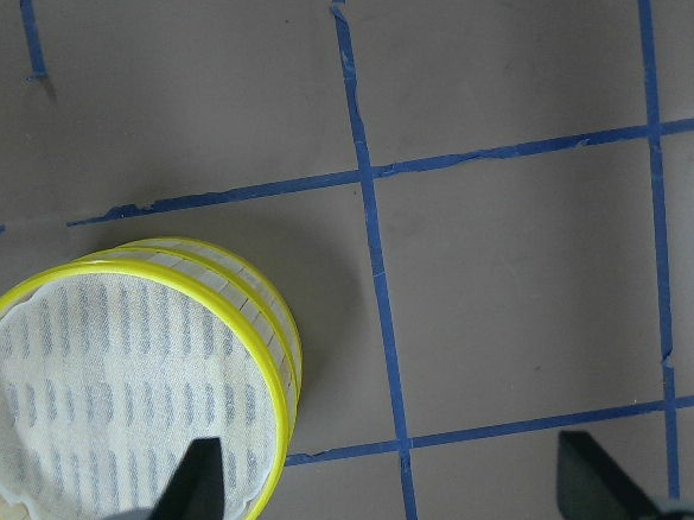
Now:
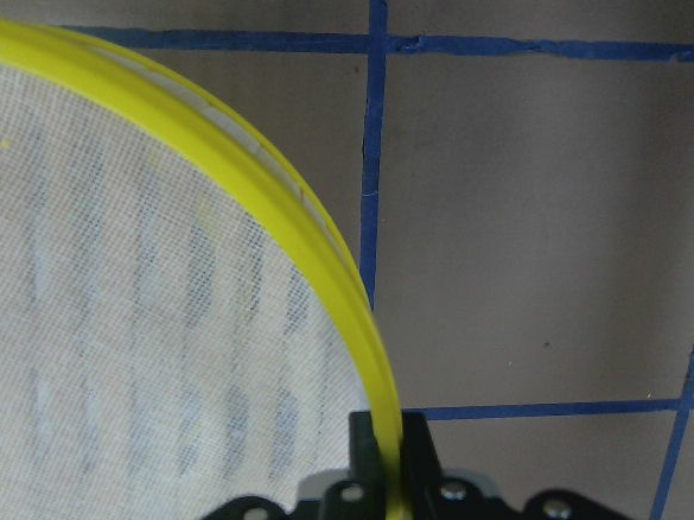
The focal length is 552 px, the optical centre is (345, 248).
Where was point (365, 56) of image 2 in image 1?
[359, 183]
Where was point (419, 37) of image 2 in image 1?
[392, 164]
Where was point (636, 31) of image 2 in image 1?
[545, 132]
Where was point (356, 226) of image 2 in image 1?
[373, 298]
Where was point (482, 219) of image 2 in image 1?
[464, 279]
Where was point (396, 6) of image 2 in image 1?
[374, 148]
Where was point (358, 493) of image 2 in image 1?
on the gripper
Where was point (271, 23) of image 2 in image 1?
[293, 174]
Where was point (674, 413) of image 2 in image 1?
[662, 413]
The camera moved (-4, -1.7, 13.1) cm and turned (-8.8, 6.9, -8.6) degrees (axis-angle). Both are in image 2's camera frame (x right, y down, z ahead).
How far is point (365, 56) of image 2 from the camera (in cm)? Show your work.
Match in image 1: (359, 183)
Lens distortion: small
Corrected for the turn = (359, 183) rotated by (8.8, -6.9, 8.6) degrees = (308, 93)
Disparity in x = 308 - 365 = -57 px
Pixels from centre = 308 - 345 = -37 px
Depth = (focal length × move right - pixels from centre × move ahead) / disparity = (552 × (-4) - (-37) × 13.1) / (-57) = (-2208 - (-484.7)) / (-57) = -1723.3 / (-57) = 30.2 cm
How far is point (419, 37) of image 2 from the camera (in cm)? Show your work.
Match in image 1: (392, 164)
Lens distortion: small
Corrected for the turn = (392, 164) rotated by (8.8, -6.9, 8.6) degrees = (345, 79)
Disparity in x = 345 - 419 = -74 px
Pixels from centre = 345 - 345 = 0 px
Depth = (focal length × move right - pixels from centre × move ahead) / disparity = (552 × (-4) - 0 × 13.1) / (-74) = (-2208 - 0) / (-74) = -2208 / (-74) = 29.8 cm
